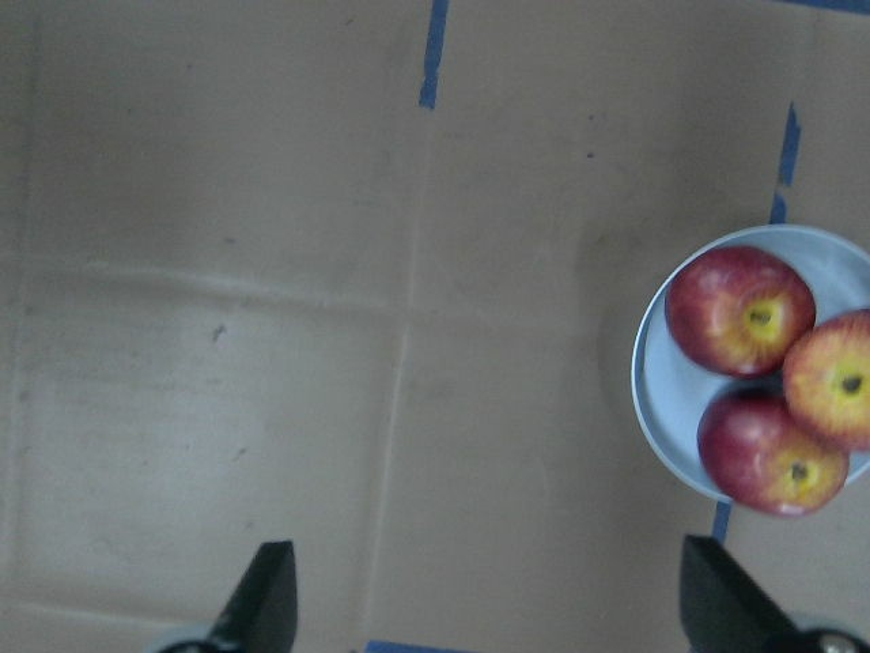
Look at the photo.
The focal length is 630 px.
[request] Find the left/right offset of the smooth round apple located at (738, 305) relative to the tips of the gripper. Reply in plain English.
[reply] Should be 0.150 m to the right.
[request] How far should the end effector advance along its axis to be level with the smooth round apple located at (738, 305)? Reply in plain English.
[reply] 0.191 m or so.
